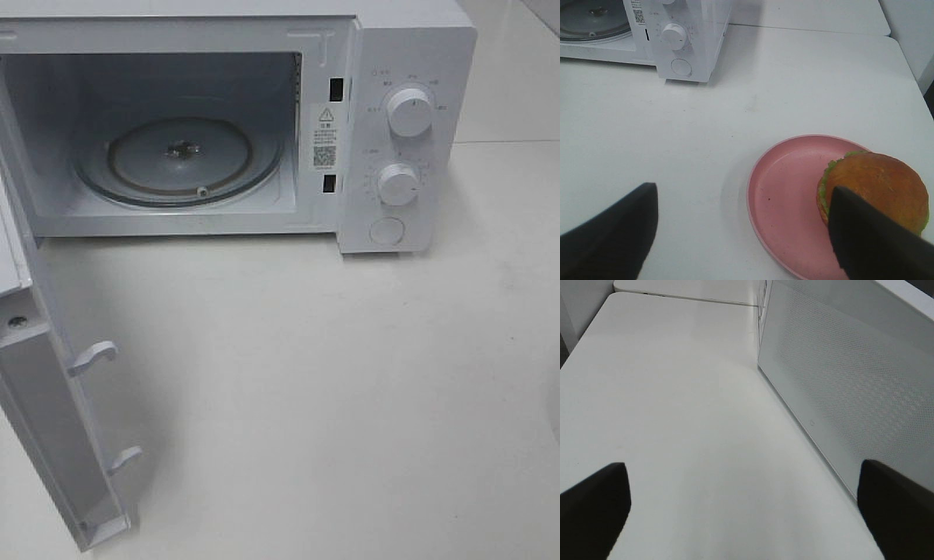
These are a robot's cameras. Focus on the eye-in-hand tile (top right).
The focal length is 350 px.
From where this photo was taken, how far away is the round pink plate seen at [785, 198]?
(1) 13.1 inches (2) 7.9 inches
(1)
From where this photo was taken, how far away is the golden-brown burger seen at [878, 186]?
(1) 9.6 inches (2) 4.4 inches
(1)
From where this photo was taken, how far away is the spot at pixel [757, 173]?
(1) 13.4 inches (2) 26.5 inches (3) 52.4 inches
(1)
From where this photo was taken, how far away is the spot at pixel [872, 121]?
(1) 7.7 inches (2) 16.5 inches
(2)
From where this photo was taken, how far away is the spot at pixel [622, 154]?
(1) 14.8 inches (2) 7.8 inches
(1)
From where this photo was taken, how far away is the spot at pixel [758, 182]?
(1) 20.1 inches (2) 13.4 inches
(2)
